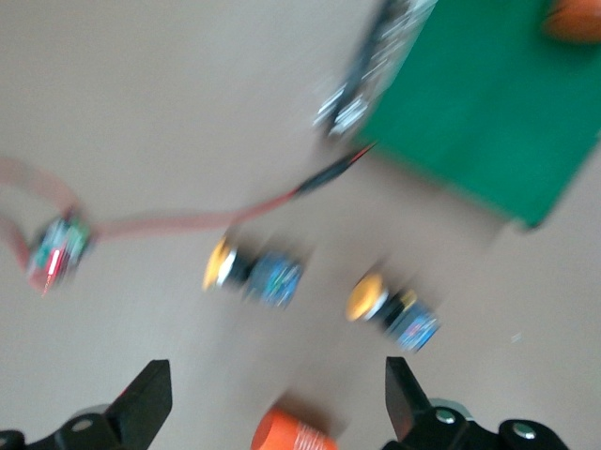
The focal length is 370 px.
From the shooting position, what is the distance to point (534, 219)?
262 millimetres

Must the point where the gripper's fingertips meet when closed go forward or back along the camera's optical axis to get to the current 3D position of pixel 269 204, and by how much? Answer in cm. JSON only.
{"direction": "forward", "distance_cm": 16.4}

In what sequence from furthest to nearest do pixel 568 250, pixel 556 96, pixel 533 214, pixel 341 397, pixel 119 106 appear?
pixel 341 397
pixel 568 250
pixel 119 106
pixel 533 214
pixel 556 96

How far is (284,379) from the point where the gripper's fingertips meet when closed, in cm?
23.4

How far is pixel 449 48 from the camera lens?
231 mm

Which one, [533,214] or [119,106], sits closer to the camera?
[533,214]

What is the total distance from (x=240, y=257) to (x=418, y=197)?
16.7 cm

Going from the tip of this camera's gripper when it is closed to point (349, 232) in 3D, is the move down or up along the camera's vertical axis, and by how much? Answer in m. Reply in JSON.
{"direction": "up", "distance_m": 0.059}

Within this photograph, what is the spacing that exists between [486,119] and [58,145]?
0.342 meters

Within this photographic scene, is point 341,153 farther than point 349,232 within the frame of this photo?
No

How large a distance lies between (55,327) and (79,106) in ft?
0.713

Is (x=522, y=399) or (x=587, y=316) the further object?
(x=522, y=399)

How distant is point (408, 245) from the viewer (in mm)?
340

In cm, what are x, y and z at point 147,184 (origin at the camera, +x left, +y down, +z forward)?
(13.8, -4.0, 32.2)

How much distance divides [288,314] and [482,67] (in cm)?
26.2

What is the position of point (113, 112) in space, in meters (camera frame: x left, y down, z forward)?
(0.161, -0.099, 0.305)

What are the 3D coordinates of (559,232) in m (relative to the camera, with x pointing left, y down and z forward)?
(-0.239, 0.003, 0.337)

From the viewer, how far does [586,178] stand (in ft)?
1.062

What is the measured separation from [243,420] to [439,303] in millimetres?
242

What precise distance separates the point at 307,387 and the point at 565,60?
13.92 inches

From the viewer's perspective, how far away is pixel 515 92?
0.238 metres

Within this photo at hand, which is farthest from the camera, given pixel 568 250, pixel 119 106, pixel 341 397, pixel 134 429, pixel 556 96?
pixel 341 397

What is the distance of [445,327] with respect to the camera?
363 mm

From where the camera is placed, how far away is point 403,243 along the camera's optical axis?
0.339 meters

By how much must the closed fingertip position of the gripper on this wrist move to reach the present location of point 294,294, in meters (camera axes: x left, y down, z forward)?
(-0.001, 0.001, 0.189)

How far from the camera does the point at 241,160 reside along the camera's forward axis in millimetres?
318

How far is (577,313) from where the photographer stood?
35.9 centimetres
